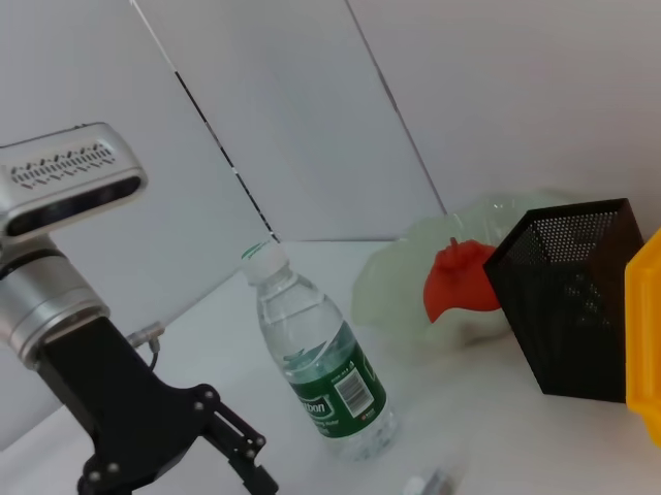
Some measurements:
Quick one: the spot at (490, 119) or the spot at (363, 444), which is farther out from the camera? the spot at (490, 119)
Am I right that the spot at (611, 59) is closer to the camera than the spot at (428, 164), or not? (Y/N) Y
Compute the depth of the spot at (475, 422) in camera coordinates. 0.450 metres
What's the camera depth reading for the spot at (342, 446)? 0.466 metres
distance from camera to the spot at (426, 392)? 0.507 metres
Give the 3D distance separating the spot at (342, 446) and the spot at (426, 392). 0.085 metres
